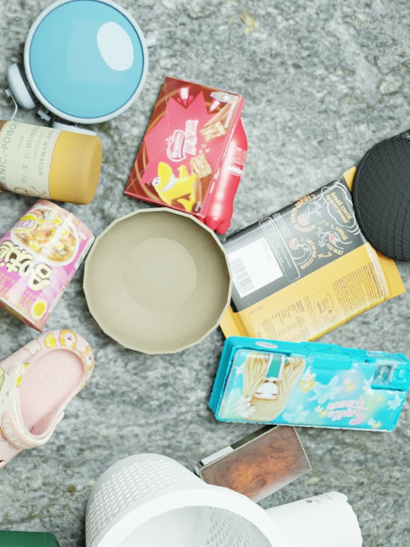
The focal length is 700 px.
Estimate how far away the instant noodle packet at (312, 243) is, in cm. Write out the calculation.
Endpoints: (224, 336), (380, 254)
Actual size ≈ 19.9 cm
Apparent size = √((380 - 224)² + (336 - 254)²) = 176 px
Depth = focal length · actual size / apparent size = 700 · 19.9 / 176 = 79.1 cm
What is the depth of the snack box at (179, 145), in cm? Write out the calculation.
Endpoints: (209, 87), (169, 207)
Actual size ≈ 13.3 cm
Apparent size = √((209 - 169)² + (207 - 87)²) = 126 px
Depth = focal length · actual size / apparent size = 700 · 13.3 / 126 = 73.9 cm
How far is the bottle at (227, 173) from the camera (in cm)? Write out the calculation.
Endpoints: (240, 119), (214, 231)
Actual size ≈ 12.5 cm
Apparent size = √((240 - 214)² + (231 - 119)²) = 115 px
Depth = focal length · actual size / apparent size = 700 · 12.5 / 115 = 76.1 cm
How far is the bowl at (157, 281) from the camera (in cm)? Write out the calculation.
Endpoints: (82, 283), (231, 282)
Actual size ≈ 15.6 cm
Apparent size = √((231 - 82)² + (283 - 282)²) = 149 px
Depth = focal length · actual size / apparent size = 700 · 15.6 / 149 = 73.3 cm
